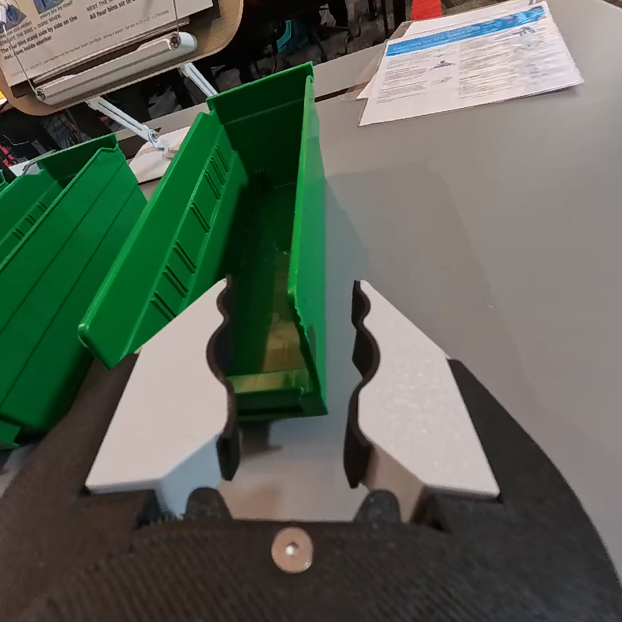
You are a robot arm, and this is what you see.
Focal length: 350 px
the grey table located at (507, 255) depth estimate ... 24 cm
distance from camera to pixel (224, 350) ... 10 cm
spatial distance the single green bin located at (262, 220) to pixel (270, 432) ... 22 cm
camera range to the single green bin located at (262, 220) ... 36 cm
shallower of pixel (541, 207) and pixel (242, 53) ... Pixel (541, 207)
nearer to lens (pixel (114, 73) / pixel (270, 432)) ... Pixel (270, 432)
